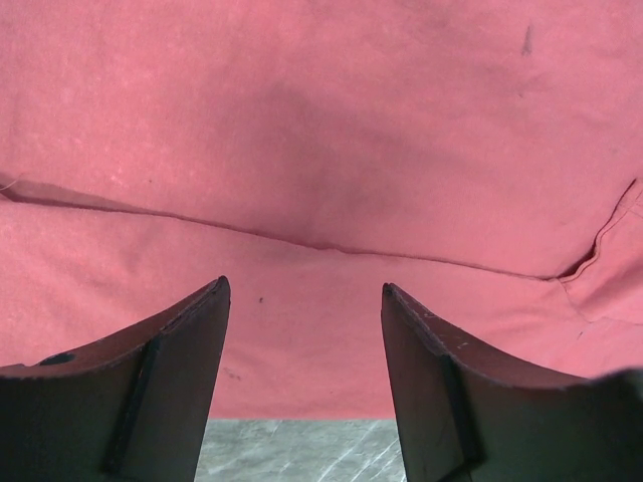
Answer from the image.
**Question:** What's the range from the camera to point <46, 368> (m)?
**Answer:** 0.06 meters.

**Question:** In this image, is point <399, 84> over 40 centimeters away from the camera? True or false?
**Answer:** False.

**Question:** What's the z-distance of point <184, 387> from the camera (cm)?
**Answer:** 10 centimeters.

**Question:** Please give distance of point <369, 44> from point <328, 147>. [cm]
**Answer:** 5 centimeters.

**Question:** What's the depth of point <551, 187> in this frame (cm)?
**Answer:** 27 centimeters.

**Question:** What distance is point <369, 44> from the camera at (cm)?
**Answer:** 20 centimeters.

